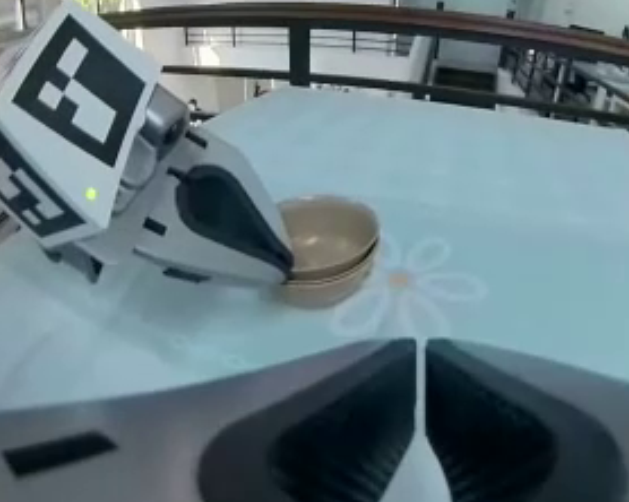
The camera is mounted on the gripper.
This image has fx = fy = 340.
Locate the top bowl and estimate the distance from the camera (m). (326, 224), 0.336 m
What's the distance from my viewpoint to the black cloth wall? black cloth wall not found
